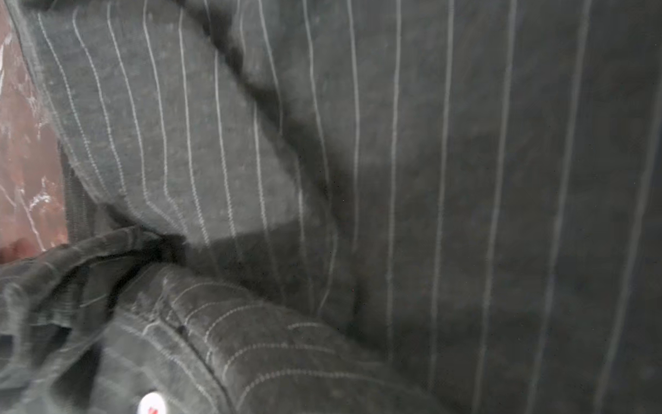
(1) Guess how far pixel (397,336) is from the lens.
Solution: 12.0 cm
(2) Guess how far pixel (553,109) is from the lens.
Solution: 9.5 cm
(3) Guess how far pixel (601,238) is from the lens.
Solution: 9.4 cm
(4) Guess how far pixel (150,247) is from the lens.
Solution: 14.7 cm
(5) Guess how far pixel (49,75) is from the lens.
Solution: 12.0 cm
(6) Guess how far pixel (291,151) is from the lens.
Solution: 11.9 cm
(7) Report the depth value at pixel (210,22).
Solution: 13.0 cm
